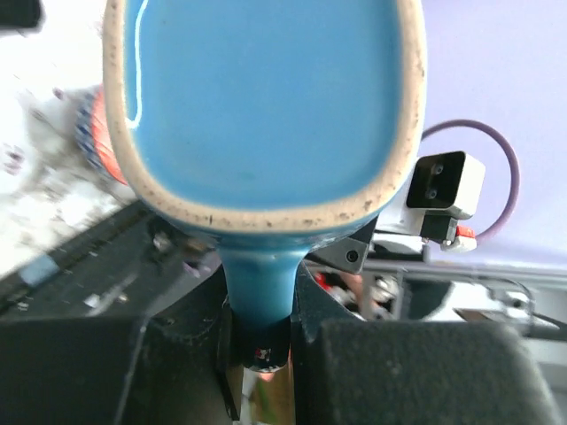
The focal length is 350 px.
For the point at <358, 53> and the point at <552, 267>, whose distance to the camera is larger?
The farther one is the point at <552, 267>.
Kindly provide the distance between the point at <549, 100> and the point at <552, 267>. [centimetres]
34.4 centimeters or so.
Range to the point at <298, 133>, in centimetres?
I'd say 6.2 centimeters.
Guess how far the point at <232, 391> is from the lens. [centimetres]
Depth: 7.6 centimeters.
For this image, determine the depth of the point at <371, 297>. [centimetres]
Estimated at 94.4 centimeters.
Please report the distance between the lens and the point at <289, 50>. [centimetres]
It's 6.4 centimeters away.
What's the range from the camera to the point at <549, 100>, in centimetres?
The point at <549, 100> sits about 61.8 centimeters away.
